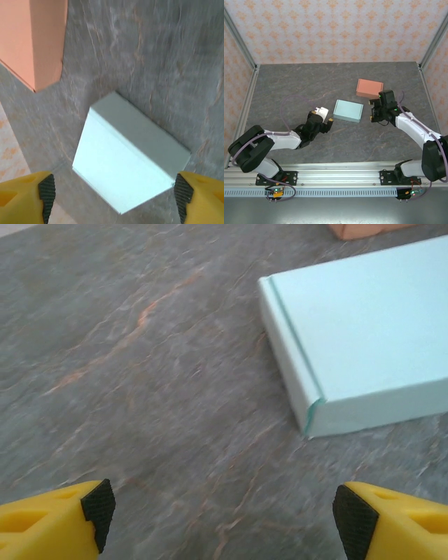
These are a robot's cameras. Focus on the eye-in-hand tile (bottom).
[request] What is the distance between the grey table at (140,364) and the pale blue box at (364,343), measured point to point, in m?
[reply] The distance is about 0.155 m.
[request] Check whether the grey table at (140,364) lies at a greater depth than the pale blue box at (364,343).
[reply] yes
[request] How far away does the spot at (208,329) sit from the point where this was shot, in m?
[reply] Approximately 0.224 m.
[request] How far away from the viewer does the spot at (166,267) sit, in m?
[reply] Around 0.280 m.
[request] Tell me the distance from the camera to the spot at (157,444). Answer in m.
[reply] Somewhere near 0.175 m.
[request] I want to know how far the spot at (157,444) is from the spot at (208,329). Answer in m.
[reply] It's about 0.102 m.
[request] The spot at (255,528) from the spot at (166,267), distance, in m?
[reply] Approximately 0.253 m.
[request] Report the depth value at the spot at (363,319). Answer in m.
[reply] Close to 0.151 m.
